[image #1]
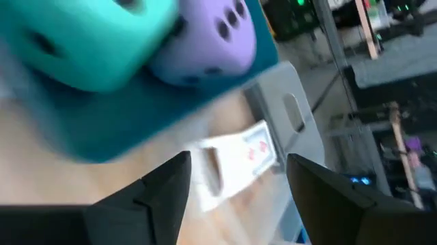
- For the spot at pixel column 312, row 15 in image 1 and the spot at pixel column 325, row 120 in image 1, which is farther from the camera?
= spot at pixel column 325, row 120 in image 1
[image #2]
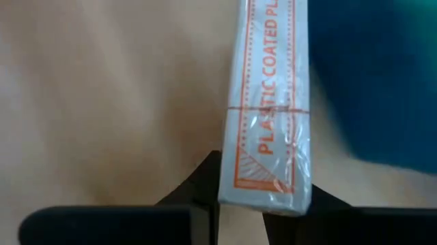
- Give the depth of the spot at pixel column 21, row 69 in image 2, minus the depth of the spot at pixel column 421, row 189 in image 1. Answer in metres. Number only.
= -2.78
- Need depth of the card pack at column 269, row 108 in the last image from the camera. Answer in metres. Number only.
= 0.06
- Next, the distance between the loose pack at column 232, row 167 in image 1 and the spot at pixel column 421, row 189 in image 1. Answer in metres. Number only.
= 3.82
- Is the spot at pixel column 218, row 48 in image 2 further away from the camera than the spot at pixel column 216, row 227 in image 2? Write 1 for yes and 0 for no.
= 1
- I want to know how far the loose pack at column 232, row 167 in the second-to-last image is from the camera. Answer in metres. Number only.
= 0.23
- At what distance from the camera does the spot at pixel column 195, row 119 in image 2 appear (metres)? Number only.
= 0.12
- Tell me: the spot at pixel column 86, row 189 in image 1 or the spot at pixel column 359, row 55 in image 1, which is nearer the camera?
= spot at pixel column 86, row 189 in image 1
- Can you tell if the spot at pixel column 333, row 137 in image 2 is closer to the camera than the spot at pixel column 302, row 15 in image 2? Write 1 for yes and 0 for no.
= 0
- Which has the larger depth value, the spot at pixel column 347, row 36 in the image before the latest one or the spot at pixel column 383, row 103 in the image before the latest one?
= spot at pixel column 383, row 103 in the image before the latest one
